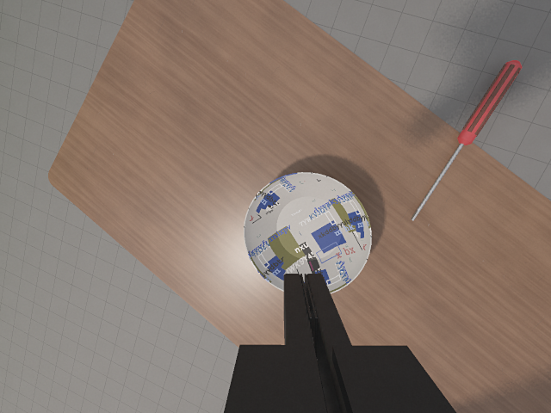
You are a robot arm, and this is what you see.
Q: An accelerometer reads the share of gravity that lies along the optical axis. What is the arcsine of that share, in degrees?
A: 74 degrees
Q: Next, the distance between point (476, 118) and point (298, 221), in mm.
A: 178 millimetres
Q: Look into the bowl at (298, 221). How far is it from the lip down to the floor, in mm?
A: 31 millimetres
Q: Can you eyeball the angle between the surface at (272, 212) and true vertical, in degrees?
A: 45 degrees
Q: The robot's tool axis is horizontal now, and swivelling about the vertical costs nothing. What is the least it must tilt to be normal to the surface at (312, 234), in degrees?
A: 90 degrees
